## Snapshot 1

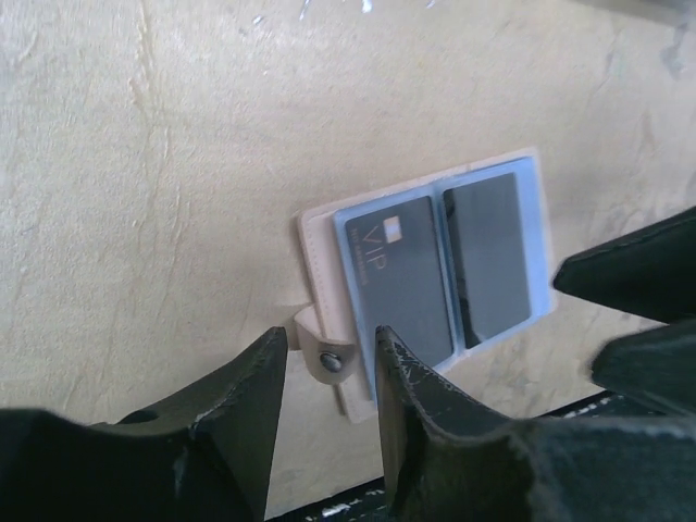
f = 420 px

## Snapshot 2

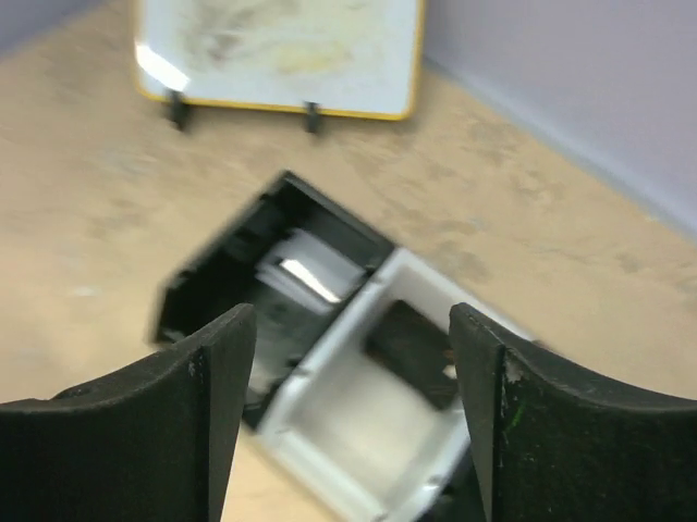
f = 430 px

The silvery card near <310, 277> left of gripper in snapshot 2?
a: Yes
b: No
a
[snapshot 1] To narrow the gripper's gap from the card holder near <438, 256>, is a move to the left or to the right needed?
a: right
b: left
a
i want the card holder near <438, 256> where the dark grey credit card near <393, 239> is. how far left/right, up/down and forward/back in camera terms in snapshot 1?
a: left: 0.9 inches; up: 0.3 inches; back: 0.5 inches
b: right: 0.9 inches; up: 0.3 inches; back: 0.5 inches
a
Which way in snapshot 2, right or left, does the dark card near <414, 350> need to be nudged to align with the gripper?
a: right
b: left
b
